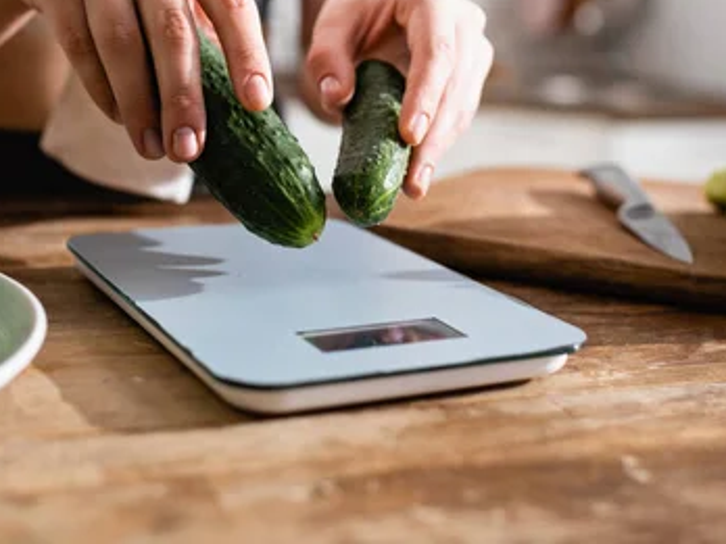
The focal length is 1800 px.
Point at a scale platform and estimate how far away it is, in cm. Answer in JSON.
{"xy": [320, 317], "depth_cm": 76.2}
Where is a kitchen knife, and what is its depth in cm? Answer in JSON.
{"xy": [637, 211], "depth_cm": 99.4}
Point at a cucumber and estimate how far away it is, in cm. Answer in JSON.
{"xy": [255, 163], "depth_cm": 80.0}
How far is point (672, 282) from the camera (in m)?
0.867
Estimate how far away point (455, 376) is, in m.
0.710
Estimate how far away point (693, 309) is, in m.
0.868
